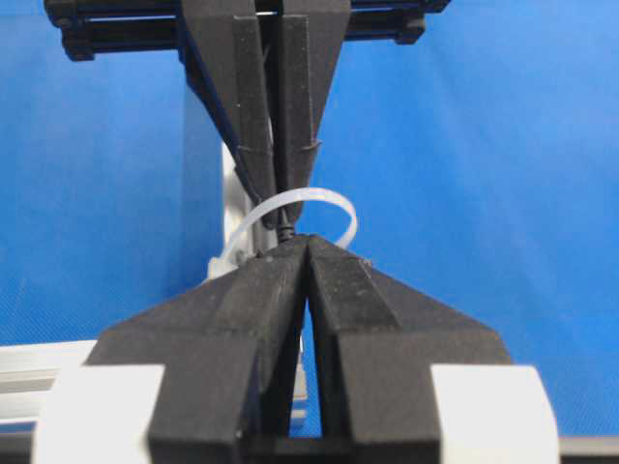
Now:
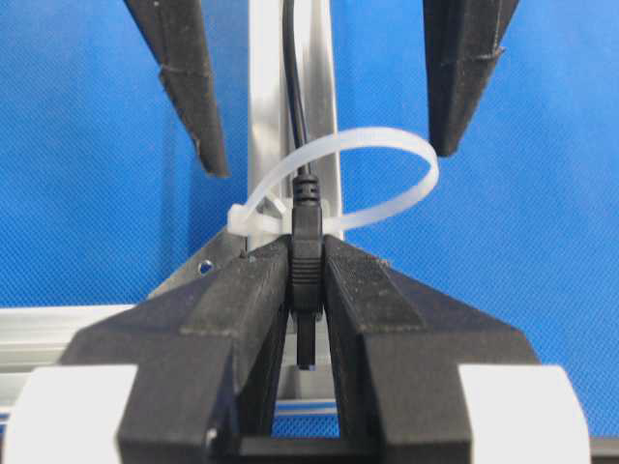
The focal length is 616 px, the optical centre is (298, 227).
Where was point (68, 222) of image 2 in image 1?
[82, 289]
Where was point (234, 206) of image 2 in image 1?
[212, 259]
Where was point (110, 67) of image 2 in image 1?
[114, 171]
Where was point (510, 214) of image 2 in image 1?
[430, 267]
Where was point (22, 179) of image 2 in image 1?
[45, 257]
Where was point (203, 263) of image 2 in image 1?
hidden
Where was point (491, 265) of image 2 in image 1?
hidden
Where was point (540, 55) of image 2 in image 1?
[449, 149]
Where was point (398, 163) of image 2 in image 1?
[342, 234]
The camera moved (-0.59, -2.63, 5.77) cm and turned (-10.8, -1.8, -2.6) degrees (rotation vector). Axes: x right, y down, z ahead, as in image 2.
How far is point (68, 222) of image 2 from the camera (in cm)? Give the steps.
Match in image 1: (82, 289)
Lens distortion: small
Corrected for the turn = (82, 289) rotated by (10.8, 1.8, 2.6) degrees = (104, 163)
Disparity in y = 163 − 222 = -59 px
Pixels from centre = 163 − 227 = -64 px
Depth = (focal length × move down − pixels from centre × move ahead) / disparity = (616 × (-2.63) − (-64) × 5.77) / (-59) = (-1620.08 − (-369.28)) / (-59) = -1250.8 / (-59) = 21.2 cm
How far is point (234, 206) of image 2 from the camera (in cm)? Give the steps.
Match in image 1: (212, 259)
Lens distortion: small
Corrected for the turn = (212, 259) rotated by (10.8, 1.8, 2.6) degrees = (232, 139)
Disparity in y = 139 − 206 = -67 px
Pixels from centre = 139 − 227 = -88 px
Depth = (focal length × move down − pixels from centre × move ahead) / disparity = (616 × (-2.63) − (-88) × 5.77) / (-67) = (-1620.08 − (-507.76)) / (-67) = -1112.32 / (-67) = 16.6 cm
